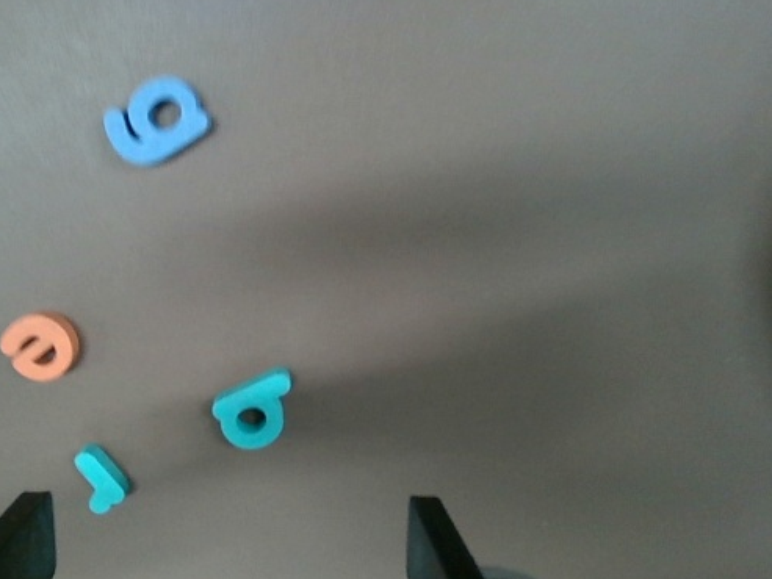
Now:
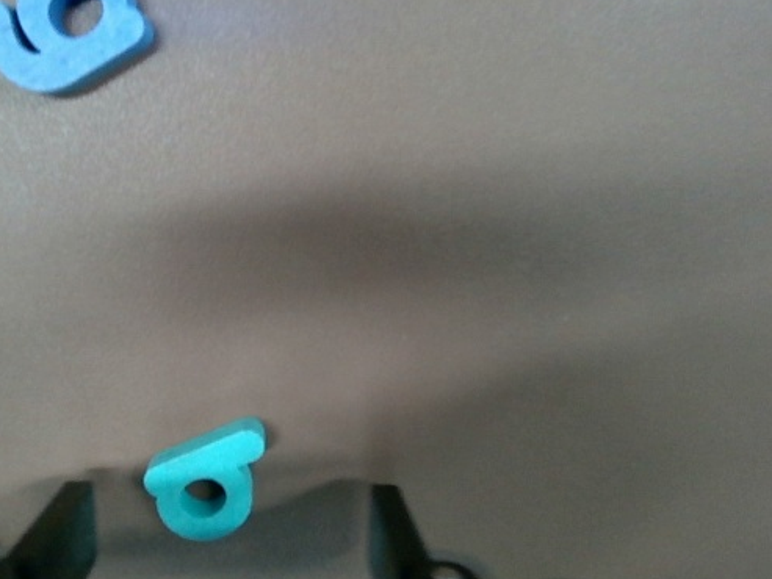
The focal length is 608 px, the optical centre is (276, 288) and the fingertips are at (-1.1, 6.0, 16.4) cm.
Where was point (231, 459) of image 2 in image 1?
[268, 394]
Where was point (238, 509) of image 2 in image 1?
[275, 427]
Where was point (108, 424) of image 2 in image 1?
[186, 373]
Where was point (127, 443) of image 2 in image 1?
[199, 385]
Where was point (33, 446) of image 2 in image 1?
[136, 390]
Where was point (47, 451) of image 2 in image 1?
[146, 393]
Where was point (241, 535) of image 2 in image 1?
[276, 446]
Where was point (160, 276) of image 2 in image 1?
[220, 272]
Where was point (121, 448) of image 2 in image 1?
[195, 389]
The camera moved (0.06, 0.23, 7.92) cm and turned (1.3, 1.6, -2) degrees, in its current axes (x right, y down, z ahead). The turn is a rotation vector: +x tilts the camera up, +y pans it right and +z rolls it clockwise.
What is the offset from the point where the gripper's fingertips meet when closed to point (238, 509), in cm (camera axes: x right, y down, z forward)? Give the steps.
Match in image 1: (275, 427)
Lens distortion: small
Corrected for the turn = (275, 427) rotated by (-1.3, -1.6, 2) degrees = (253, 441)
Parallax in y = 441 - 509 = -68 px
Pixels from centre = 441 - 288 = 153 px
Depth = (focal length * move down - pixels from centre * move ahead) / parallax = (608 * 0.23 - 153 * 7.92) / (-68) = (139.84 - 1211.76) / (-68) = -1071.92 / (-68) = 15.8 cm
Right of the camera = (x - centre x) * depth / focal length = (238 - 276) * 15.8 / 608 = -1.0 cm
Down from the camera = (y - centre y) * depth / focal length = (509 - 288) * 15.8 / 608 = 5.7 cm
From the fingertips = (right, down, depth) - fingertips = (-1.0, 5.7, 15.8) - (-1.1, 6.0, 16.4) = (0.1, -0.3, -0.6) cm
Would the fingertips close on that exact spot? yes
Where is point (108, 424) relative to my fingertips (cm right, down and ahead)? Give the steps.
Match in image 1: (186, 373)
Lens distortion: small
Corrected for the turn = (186, 373) rotated by (-1.3, -1.6, 2) degrees = (165, 384)
Parallax in x = 165 - 108 = 57 px
Pixels from centre = 165 - 276 = -111 px
Depth = (focal length * move right - pixels from centre * move ahead) / parallax = (608 * 0.06 - (-111) * 7.92) / 57 = (36.48 - (-879.12)) / 57 = 915.6 / 57 = 16.1 cm
Right of the camera = (x - centre x) * depth / focal length = (108 - 276) * 16.1 / 608 = -4.4 cm
Down from the camera = (y - centre y) * depth / focal length = (424 - 288) * 16.1 / 608 = 3.6 cm
From the fingertips = (right, down, depth) - fingertips = (-4.4, 3.6, 16.1) - (-1.1, 6.0, 16.4) = (-3.3, -2.4, -0.3) cm
Would the fingertips close on that exact spot? no
